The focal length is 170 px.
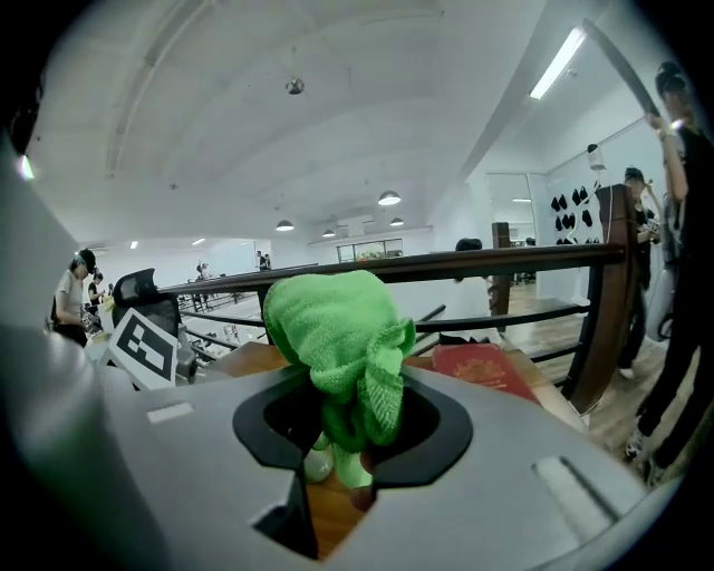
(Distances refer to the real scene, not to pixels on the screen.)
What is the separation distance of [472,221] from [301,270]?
2.91 meters

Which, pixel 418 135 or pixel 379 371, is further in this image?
pixel 418 135

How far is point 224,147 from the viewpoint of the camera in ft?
6.96

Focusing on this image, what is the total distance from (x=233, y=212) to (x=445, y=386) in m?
5.34

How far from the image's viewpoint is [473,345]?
369 mm

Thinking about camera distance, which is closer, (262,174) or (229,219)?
(262,174)

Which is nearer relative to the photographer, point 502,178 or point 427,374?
point 427,374

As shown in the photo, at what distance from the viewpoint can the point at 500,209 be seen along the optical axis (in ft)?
7.28

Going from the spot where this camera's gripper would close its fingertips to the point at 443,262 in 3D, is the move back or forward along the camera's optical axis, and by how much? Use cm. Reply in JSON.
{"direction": "forward", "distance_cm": 34.7}

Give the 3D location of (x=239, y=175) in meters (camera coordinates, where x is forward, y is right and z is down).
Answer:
(3.028, -2.757, -2.390)

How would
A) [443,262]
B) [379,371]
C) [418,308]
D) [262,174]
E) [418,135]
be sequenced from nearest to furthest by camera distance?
[379,371]
[443,262]
[418,308]
[418,135]
[262,174]

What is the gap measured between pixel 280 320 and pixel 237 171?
455.4 centimetres

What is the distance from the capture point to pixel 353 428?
0.250ft

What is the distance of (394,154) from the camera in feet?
10.42

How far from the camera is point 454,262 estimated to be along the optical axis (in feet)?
1.46

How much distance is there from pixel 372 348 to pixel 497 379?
34.8 centimetres

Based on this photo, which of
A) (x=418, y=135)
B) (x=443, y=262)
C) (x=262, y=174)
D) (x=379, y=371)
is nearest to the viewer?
(x=379, y=371)

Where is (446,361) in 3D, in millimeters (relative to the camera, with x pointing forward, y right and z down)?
(337, 200, 189)

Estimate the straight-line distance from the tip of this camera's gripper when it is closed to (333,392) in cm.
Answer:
3.7

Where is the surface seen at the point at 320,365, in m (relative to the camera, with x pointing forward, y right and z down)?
(0.073, -0.018, 0.040)

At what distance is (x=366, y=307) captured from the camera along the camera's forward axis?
0.303 feet

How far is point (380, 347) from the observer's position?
0.08 metres

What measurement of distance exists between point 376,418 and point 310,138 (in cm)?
376.4

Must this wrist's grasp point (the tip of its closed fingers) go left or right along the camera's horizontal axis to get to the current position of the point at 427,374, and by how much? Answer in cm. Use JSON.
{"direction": "right", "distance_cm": 4.3}

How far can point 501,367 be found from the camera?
266 mm

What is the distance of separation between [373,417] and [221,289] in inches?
39.32

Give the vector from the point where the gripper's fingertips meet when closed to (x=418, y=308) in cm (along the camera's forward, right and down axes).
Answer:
(178.6, 70.8, 28.8)
